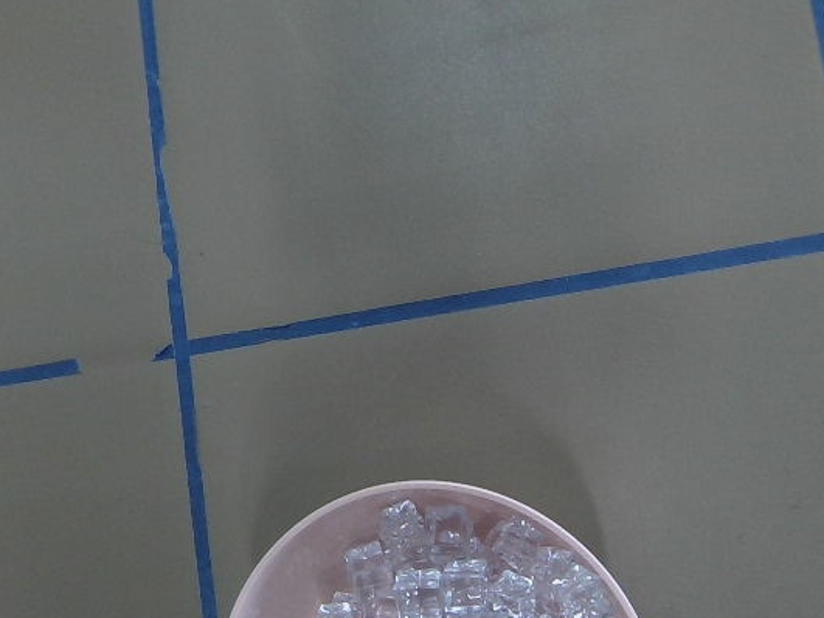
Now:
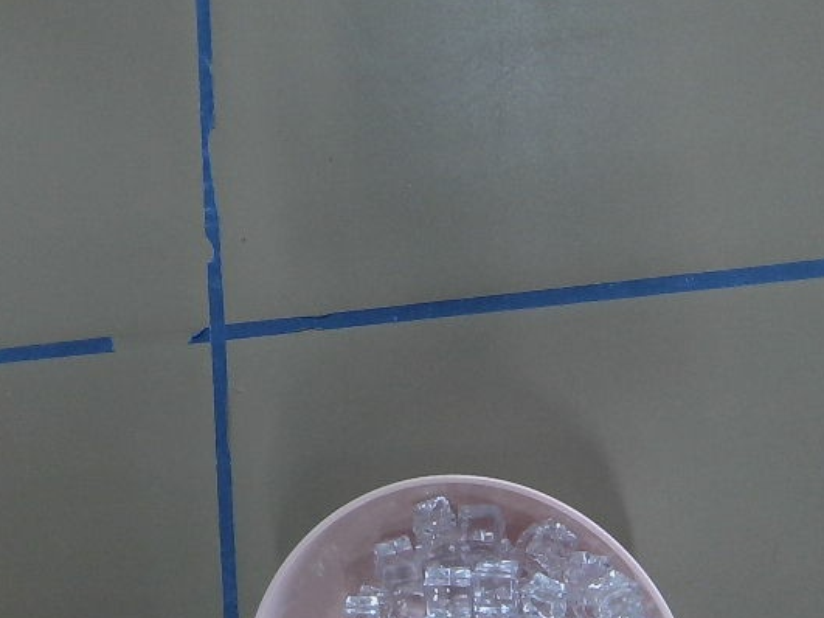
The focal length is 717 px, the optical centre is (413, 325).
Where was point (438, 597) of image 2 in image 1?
[410, 600]
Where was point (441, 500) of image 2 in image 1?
[407, 504]
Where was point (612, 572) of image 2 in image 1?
[576, 566]
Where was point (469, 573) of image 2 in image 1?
[439, 575]
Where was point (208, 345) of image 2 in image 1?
[172, 361]
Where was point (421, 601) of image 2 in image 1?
[393, 605]
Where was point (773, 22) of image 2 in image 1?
[714, 6]
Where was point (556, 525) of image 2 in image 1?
[521, 523]
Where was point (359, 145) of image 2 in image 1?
[310, 152]
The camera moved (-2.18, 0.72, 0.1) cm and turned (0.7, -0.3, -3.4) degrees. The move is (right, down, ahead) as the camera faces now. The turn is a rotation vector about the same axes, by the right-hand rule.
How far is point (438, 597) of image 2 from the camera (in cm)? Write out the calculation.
Same point in image 1: (410, 600)
Lens distortion: small
Without the rotation = (410, 600) rotated by (-0.7, 0.3, 3.4) degrees = (397, 610)
Shift in x = 397 - 438 = -41 px
Pixels from centre = 397 - 413 = -16 px
Depth = (focal length × move right - pixels from centre × move ahead) / shift = (717 × (-2.18) - (-16) × 0.1) / (-41) = (-1563.06 - (-1.6)) / (-41) = -1561.46 / (-41) = 38.1 cm
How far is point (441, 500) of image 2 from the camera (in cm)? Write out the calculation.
Same point in image 1: (407, 504)
Lens distortion: small
Without the rotation = (407, 504) rotated by (-0.7, 0.3, 3.4) degrees = (400, 513)
Shift in x = 400 - 441 = -41 px
Pixels from centre = 400 - 413 = -13 px
Depth = (focal length × move right - pixels from centre × move ahead) / shift = (717 × (-2.18) - (-13) × 0.1) / (-41) = (-1563.06 - (-1.3)) / (-41) = -1561.76 / (-41) = 38.1 cm
